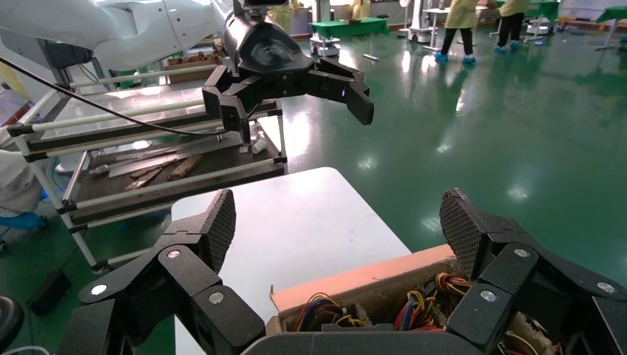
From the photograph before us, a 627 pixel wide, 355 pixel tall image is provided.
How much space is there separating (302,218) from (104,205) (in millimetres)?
1026

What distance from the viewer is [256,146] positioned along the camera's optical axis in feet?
6.101

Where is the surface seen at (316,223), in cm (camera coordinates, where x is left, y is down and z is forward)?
(-0.1, 11.5, 87.0)

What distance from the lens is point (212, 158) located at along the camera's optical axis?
5.761ft

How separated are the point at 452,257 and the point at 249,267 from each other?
462 mm

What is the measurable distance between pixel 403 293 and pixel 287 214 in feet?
1.697

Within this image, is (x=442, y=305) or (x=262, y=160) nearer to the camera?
(x=442, y=305)

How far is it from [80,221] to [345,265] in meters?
1.251

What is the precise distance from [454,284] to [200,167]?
59.48 inches

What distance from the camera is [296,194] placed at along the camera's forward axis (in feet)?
3.212

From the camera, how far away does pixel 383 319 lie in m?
0.425

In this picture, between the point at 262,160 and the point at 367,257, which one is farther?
the point at 262,160

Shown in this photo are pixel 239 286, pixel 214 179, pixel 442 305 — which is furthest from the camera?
pixel 214 179

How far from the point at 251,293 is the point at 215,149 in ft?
4.303

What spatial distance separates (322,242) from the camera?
2.666 feet

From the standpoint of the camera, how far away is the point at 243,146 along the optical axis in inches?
73.91

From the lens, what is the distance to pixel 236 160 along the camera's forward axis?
1.729m

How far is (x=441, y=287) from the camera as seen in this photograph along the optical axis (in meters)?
0.412

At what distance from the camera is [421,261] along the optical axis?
17.94 inches

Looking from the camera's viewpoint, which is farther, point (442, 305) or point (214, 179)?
point (214, 179)

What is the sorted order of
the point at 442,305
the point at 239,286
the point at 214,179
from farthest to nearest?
the point at 214,179
the point at 239,286
the point at 442,305

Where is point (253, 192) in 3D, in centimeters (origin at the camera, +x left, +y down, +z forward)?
(19.0, 3.5, 99.4)

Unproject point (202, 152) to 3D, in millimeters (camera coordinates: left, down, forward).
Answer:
(638, -161, 1823)
